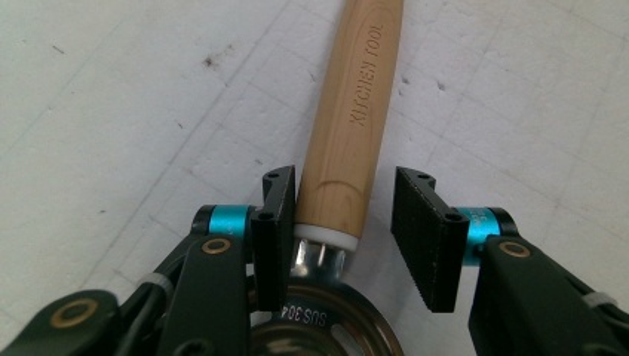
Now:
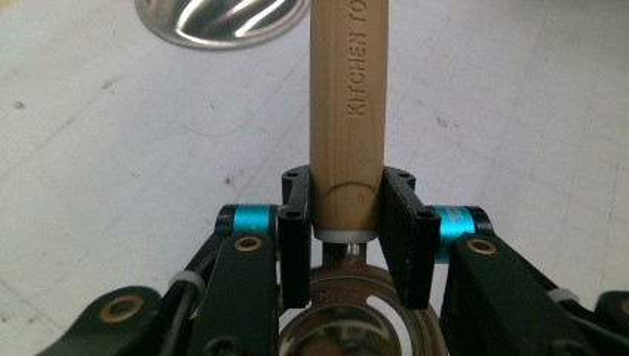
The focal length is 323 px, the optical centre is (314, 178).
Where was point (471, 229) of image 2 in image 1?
on the gripper
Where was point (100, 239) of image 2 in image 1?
[11, 150]
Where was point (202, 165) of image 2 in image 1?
[167, 36]
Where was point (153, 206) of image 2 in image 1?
[93, 101]
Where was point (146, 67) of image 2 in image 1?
out of view
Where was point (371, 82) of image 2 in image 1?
moved
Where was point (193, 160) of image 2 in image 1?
[152, 29]
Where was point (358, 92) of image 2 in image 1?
moved
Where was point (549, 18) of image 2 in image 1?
out of view
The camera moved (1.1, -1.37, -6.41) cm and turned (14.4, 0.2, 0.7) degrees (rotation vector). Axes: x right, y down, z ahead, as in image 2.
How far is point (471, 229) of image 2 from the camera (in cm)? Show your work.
In image 1: it moves with the camera, so can't triangulate
Estimated depth ≈ 7.4 cm
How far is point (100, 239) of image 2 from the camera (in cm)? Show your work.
In image 1: (11, 150)
Lens distortion: small
Without the rotation = (11, 150) rotated by (-14.4, -0.2, -0.7) degrees = (6, 236)
Shift in x = 6 - 100 = -94 px
Pixels from centre = 6 - 314 = -308 px
Depth = (focal length * move right - pixels from centre * move ahead) / shift = (323 * 1.1 - (-308) * (-6.41)) / (-94) = (355.3 - 1974.28) / (-94) = -1618.98 / (-94) = 17.2 cm
